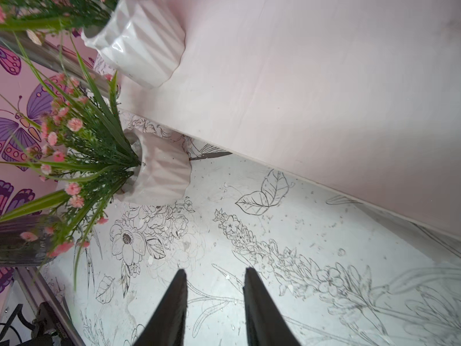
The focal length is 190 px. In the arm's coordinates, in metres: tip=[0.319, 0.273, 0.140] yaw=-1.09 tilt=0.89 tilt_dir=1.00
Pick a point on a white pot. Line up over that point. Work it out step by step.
White pot: at (139, 42)
Where the gripper would land: (280, 253)
Gap right in the picture ~ -0.100 m
Gap up in the picture ~ 0.199 m
Picture right, in the arm's axes = (cos(yaw), sin(yaw)) = (cos(-1.09), sin(-1.09)) = (0.462, -0.887)
Picture up, in the arm's axes = (-sin(yaw), cos(yaw)) = (0.887, 0.462)
Move = gap right * picture right + gap up * picture up = -0.100 * (0.462, -0.887) + 0.199 * (0.887, 0.462) = (0.130, 0.181) m
New position = tip + move = (0.319, 0.273) + (0.130, 0.181) = (0.449, 0.454) m
Length of the move = sqrt(0.130**2 + 0.181**2) = 0.223 m
Already lined up (within 0.02 m)? 0.223 >= 0.02, so no
